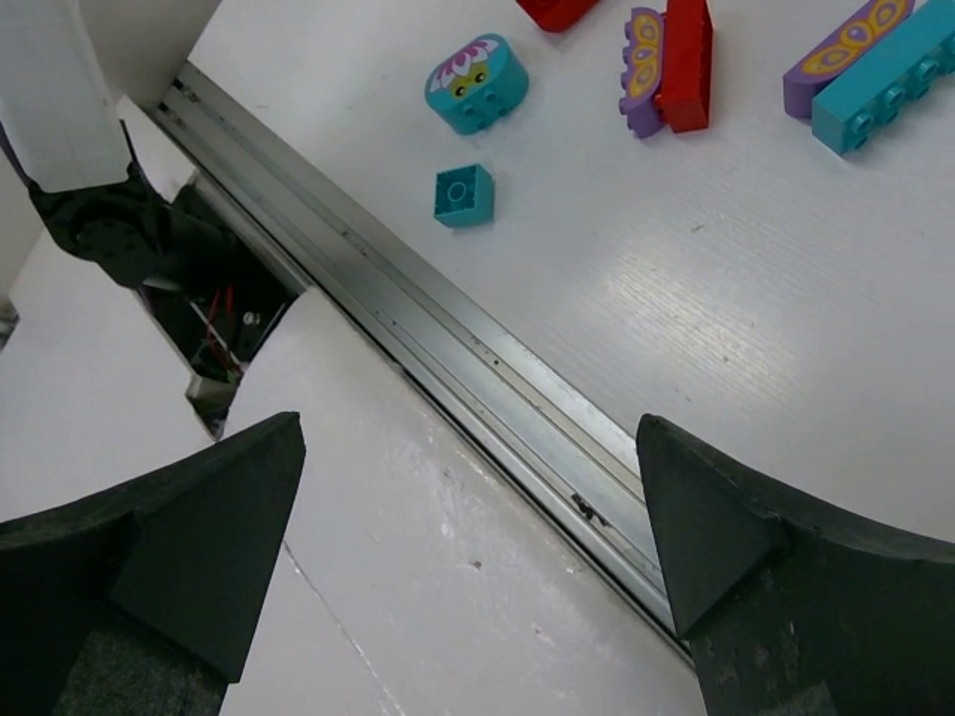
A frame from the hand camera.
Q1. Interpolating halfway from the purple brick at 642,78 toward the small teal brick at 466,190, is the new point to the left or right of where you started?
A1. Left.

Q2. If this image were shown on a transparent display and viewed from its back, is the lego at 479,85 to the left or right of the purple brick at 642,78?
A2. Right.

